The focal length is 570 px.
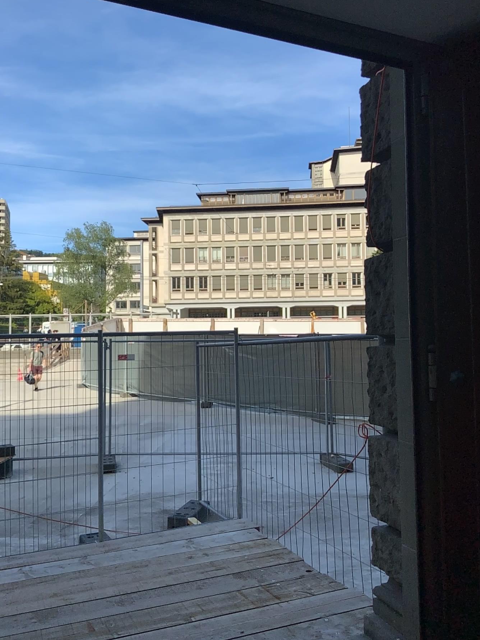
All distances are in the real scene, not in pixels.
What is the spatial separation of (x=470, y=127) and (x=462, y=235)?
0.43m

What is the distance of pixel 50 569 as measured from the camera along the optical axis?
4202 millimetres

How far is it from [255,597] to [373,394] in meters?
1.58

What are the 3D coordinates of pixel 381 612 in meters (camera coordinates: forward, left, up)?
(3.14, -0.77, -1.58)

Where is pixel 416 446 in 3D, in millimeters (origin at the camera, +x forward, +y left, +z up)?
(2415, -739, -526)

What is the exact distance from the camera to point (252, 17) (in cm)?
219

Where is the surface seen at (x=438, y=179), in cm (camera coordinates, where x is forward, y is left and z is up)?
(236, -82, 58)

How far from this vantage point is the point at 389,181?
2.86 m

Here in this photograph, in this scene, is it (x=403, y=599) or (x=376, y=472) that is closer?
(x=403, y=599)

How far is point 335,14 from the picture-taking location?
221cm

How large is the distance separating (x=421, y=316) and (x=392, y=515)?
1.24 meters

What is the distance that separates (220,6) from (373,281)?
1685mm

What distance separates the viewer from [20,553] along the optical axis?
457 cm

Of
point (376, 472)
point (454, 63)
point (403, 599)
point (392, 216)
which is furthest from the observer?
point (376, 472)

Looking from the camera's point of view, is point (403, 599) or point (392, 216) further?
point (392, 216)

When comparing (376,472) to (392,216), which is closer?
(392,216)

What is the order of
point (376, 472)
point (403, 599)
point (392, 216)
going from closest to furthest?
point (403, 599) → point (392, 216) → point (376, 472)

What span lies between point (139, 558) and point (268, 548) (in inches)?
39.3

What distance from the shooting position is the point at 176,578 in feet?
13.2

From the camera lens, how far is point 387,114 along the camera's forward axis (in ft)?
9.49

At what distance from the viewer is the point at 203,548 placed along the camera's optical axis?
15.2ft

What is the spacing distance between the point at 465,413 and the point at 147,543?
3.44 m

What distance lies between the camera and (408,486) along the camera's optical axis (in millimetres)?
2462
